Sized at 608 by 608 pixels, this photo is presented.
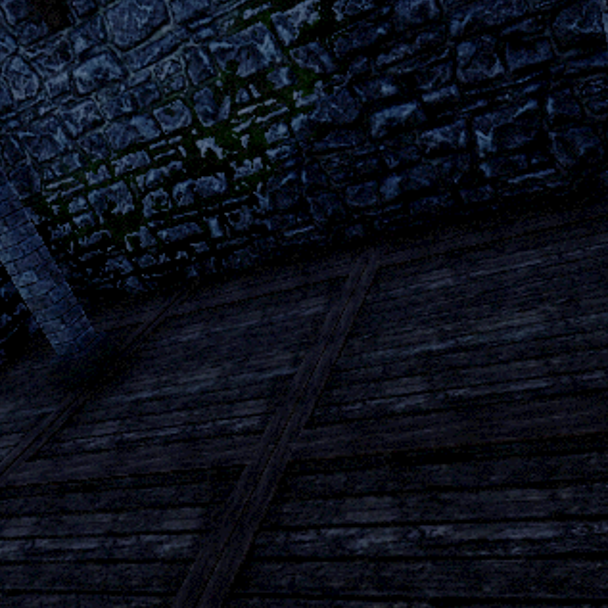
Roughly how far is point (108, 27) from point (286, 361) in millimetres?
5119

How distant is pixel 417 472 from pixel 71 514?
9.01 feet

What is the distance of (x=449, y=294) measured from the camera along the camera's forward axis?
5.59 metres

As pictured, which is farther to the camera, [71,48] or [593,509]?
[71,48]

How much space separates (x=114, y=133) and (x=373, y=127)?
12.2 feet

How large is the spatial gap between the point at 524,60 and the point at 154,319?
17.7ft

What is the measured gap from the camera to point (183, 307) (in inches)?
320

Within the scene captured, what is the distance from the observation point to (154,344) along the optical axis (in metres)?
7.43

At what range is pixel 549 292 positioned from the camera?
4.95 metres

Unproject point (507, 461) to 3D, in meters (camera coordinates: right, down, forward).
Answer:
(1.14, 0.87, 3.54)

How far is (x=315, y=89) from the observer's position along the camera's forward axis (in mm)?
7247

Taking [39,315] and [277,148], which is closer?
[39,315]

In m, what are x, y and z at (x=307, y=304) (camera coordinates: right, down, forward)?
(0.04, -0.02, 6.69)

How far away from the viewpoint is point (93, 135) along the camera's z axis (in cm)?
854

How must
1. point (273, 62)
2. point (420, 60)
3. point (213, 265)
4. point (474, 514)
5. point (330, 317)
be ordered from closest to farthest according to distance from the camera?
point (474, 514)
point (330, 317)
point (420, 60)
point (273, 62)
point (213, 265)

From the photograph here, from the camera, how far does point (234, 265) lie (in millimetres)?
8892

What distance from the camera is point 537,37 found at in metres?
5.97

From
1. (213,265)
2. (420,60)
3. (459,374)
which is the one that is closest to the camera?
(459,374)

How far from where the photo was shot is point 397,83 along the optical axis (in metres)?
6.84

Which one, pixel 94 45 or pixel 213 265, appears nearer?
pixel 94 45

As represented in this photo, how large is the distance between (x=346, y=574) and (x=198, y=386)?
2.98 meters

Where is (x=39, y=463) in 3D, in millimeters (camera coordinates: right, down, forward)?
(-2439, 1449, 5735)

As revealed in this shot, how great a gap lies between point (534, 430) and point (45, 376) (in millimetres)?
6315
